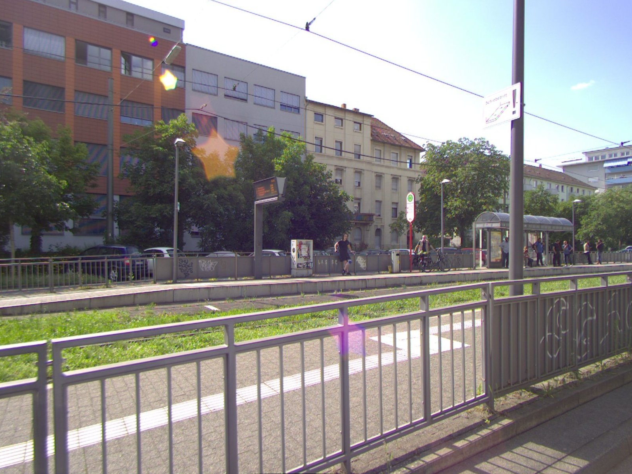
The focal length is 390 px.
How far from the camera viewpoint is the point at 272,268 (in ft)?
49.3

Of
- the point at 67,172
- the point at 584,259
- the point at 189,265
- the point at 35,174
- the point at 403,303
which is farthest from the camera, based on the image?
the point at 584,259

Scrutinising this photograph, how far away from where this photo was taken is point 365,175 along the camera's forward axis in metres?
51.8

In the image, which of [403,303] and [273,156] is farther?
[273,156]

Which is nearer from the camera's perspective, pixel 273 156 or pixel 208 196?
pixel 208 196

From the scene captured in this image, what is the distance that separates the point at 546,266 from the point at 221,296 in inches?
761

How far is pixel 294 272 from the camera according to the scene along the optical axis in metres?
15.1

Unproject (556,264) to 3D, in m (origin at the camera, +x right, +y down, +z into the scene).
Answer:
(13.83, 1.52, 23.06)

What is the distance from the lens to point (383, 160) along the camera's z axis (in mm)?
54519

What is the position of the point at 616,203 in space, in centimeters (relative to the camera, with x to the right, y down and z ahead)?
(4723, -503, 6351)

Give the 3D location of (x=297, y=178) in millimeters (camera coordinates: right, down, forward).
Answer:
(-1383, -4160, 28835)

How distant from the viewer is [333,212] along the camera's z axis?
97.6 feet

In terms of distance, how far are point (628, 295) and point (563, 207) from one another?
201ft

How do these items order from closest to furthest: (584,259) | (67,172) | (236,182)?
1. (67,172)
2. (236,182)
3. (584,259)

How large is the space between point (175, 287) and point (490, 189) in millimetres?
37377

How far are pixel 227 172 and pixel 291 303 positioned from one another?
2366 cm

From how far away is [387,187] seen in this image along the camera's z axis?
54.7 m

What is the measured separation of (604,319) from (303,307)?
5.77 meters

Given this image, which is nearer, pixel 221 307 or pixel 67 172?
pixel 221 307

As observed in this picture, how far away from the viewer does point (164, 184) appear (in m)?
22.6

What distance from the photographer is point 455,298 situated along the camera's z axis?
1138cm

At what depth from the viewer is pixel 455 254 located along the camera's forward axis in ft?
71.2

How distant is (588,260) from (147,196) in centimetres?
2983
